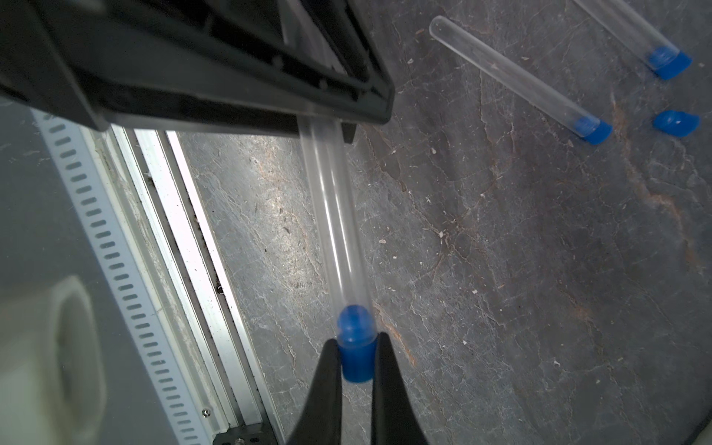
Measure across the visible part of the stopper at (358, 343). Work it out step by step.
Physical size ≈ 1.3 cm
Edge pixels: (338, 343), (375, 343)
Size in the image = 375 − 338 = 37 px
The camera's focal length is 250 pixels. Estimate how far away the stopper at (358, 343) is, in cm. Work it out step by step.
Depth = focal length × physical size ÷ size in the image = 250 × 1.3 ÷ 37 = 8.8 cm
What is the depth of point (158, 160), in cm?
23.5
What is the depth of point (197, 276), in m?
0.256
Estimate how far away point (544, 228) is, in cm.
22.8
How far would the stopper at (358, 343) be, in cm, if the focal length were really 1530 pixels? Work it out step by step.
Depth = focal length × physical size ÷ size in the image = 1530 × 1.3 ÷ 37 = 53.8 cm
